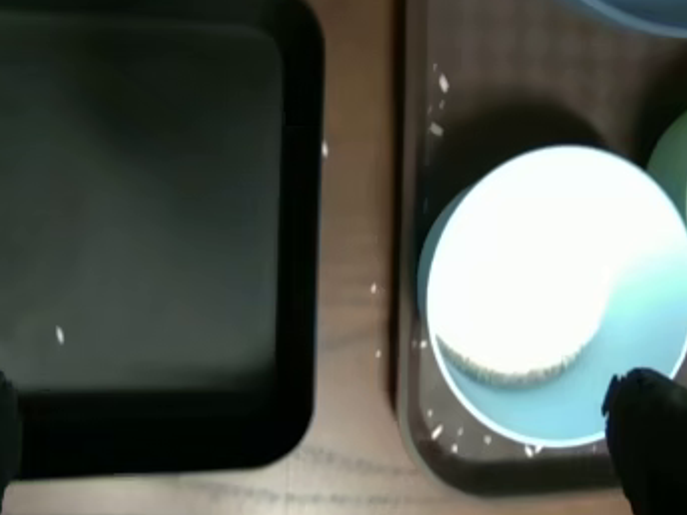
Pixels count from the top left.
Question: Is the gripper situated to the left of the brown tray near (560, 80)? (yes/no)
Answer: yes

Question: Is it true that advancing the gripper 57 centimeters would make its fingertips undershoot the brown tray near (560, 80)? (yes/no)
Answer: no

